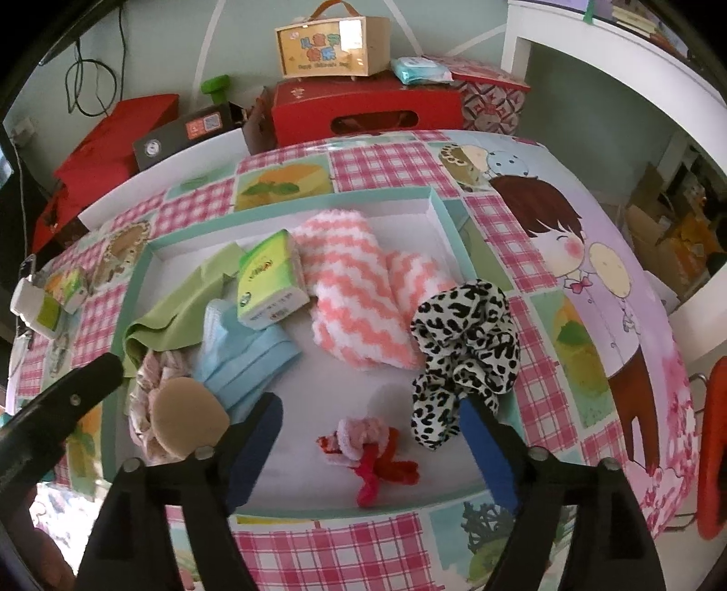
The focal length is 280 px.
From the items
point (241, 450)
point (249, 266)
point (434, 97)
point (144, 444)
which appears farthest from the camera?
point (434, 97)

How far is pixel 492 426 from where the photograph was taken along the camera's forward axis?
0.084 meters

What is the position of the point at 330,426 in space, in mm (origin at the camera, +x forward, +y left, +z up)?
(164, 24, -66)

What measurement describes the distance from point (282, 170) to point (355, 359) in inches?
10.33

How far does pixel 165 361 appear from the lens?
0.534ft

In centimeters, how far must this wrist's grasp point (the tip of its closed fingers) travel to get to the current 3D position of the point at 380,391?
4.5

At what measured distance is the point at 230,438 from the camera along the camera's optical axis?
0.249 ft

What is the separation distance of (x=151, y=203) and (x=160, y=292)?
20.2cm

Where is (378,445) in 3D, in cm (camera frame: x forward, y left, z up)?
(13.4, -0.5, -6.4)

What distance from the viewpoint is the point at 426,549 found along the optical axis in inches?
4.94

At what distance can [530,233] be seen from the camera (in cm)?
23.4

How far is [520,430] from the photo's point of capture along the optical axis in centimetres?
13.0

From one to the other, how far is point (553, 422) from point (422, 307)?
0.424 ft

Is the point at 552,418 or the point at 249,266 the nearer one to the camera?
the point at 552,418

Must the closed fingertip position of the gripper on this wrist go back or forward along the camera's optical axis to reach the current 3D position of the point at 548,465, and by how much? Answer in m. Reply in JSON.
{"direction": "back", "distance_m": 0.068}

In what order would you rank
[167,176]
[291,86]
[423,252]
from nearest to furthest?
[423,252], [167,176], [291,86]

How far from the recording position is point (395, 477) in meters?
0.131

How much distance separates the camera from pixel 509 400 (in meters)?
0.141

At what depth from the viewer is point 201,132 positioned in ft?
1.007

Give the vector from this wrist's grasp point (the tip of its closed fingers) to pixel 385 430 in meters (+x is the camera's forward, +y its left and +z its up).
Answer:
(0.010, -0.008, -0.021)

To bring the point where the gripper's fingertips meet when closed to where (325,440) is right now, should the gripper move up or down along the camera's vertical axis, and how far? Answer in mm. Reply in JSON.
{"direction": "down", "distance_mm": 28}

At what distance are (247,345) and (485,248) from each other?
20.9 cm

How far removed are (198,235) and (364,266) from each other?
0.179m

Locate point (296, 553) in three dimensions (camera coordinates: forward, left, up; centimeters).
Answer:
(12.6, 4.5, -14.6)

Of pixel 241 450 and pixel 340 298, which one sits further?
pixel 340 298

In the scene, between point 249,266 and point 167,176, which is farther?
point 167,176

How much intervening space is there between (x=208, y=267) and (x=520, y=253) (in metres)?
0.282
